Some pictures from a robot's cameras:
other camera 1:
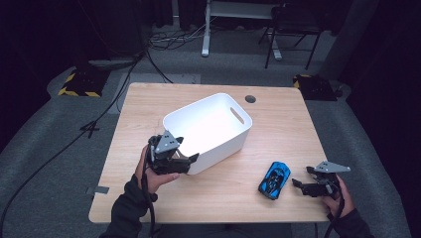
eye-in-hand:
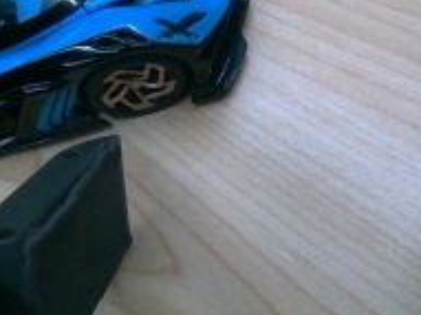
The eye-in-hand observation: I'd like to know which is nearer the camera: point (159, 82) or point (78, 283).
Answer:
That would be point (78, 283).
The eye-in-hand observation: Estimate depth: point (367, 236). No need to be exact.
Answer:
The camera is 100 mm from point (367, 236).
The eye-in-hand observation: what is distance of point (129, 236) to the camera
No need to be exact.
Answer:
About 104 mm.
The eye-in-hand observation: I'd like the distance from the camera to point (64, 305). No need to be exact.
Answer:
It's 69 mm away.
